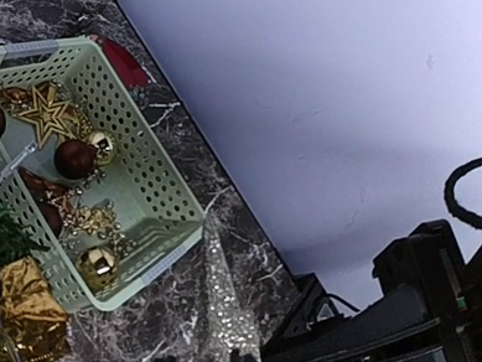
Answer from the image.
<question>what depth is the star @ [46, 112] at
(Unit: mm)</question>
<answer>525 mm, roughly.</answer>
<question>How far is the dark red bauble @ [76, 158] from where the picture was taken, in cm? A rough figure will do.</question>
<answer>Estimated at 48 cm.</answer>
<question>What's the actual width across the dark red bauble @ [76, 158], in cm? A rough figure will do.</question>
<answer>About 5 cm, judging by the image.</answer>
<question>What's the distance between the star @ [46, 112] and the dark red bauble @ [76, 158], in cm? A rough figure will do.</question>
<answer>9 cm or so.</answer>
